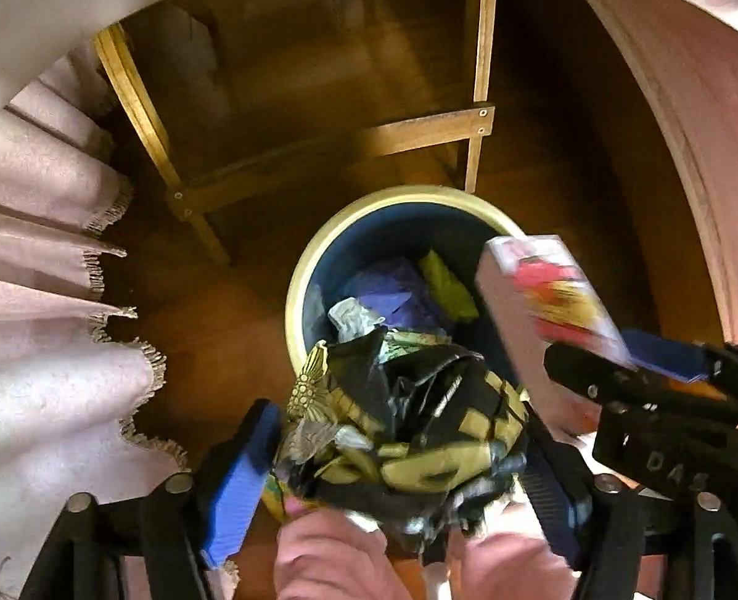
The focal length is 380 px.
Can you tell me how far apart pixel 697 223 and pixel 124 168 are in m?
0.807

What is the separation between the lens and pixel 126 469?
0.365m

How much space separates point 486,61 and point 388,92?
0.786 ft

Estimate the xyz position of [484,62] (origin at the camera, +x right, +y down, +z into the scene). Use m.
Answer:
(0.123, -0.262, 0.345)

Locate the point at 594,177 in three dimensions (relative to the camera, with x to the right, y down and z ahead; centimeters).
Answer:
(38.0, -21.1, 54.1)

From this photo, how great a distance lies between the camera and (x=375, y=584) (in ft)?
0.995

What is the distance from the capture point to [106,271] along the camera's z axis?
505 millimetres

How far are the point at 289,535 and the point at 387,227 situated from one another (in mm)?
373

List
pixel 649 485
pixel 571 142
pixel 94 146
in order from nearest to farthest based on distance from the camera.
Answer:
pixel 649 485 < pixel 94 146 < pixel 571 142

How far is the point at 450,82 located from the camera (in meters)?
0.552

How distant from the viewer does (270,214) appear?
52.2 centimetres

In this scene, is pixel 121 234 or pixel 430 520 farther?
pixel 121 234

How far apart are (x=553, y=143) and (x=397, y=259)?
35.5 centimetres

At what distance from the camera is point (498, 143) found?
0.544 meters

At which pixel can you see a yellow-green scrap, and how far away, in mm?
[450,285], 442 mm

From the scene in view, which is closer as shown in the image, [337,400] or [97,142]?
[337,400]

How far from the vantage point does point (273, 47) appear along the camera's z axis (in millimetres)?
552

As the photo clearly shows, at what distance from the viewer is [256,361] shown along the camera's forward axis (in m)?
0.512
